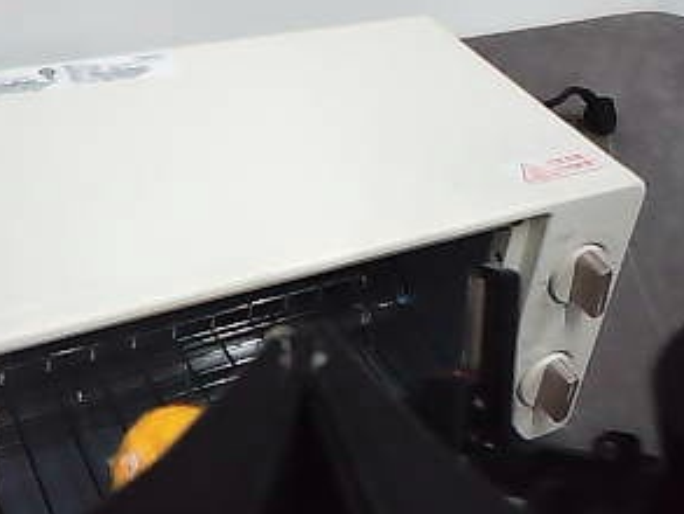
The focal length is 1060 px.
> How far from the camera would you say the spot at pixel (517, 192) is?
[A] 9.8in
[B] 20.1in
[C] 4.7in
B
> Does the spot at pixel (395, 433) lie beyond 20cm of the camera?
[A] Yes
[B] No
B
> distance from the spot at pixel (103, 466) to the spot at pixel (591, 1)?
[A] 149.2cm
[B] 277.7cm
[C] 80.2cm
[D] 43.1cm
C
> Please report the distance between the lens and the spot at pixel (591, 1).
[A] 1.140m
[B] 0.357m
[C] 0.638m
A
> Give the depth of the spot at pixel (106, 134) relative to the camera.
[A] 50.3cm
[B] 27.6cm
A
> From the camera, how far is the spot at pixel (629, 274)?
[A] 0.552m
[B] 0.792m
B
